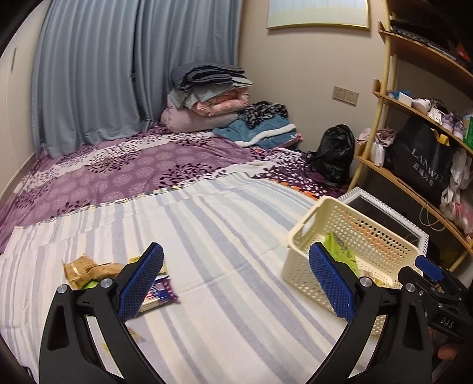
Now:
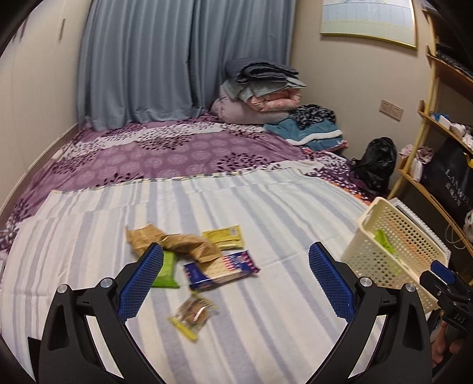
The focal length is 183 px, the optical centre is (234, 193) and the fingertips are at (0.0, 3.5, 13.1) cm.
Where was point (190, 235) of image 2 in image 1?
[110, 266]
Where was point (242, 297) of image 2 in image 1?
[166, 324]
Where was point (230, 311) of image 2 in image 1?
[155, 339]
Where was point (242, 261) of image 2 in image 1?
[160, 288]
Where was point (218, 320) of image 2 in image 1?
[145, 346]
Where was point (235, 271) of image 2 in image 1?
[153, 300]
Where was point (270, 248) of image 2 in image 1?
[195, 270]
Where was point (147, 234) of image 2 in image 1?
[76, 267]
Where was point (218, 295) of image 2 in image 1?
[143, 323]
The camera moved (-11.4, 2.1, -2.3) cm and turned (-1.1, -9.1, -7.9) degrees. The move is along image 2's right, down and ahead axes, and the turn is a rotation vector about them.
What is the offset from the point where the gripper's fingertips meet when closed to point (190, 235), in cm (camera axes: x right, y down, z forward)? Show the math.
In image 1: (110, 266)
Lens distortion: too large to triangulate
Depth ≈ 30.4 cm
Right of the camera ≈ -7.6 cm
Down from the camera ≈ 7.3 cm
Offset = (right, down, depth) − fingertips = (-7.6, 7.3, 30.4) − (0.0, 3.5, 13.1) = (-7.6, 3.8, 17.3) cm
Between the fingers? no
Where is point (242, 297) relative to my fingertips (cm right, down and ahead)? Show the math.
In image 1: (166, 324)
Lens distortion: too large to triangulate
Depth ≈ 26.4 cm
Right of the camera ≈ 1.3 cm
Down from the camera ≈ 16.9 cm
Offset = (right, down, depth) − fingertips = (1.3, 16.9, 26.4) − (0.0, 3.5, 13.1) = (1.3, 13.4, 13.3) cm
Between the fingers? no
